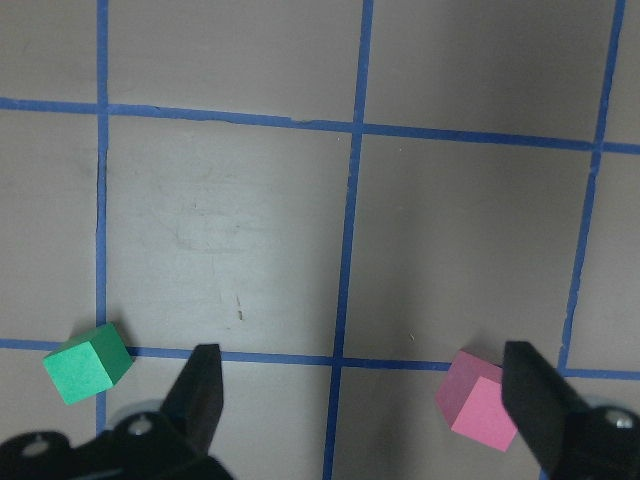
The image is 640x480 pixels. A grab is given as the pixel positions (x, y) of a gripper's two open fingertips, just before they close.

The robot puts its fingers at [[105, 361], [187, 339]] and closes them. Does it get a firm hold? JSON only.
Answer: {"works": false, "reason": "finger_hits_object"}

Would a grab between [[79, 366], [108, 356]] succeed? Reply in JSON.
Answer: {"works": false, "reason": "too_narrow"}

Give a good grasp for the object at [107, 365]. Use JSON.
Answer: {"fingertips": [[65, 324], [123, 391]]}

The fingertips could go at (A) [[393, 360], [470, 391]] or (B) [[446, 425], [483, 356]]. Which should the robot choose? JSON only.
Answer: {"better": "B", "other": "finger_hits_object"}

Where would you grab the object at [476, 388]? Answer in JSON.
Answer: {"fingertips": [[438, 383], [514, 410]]}

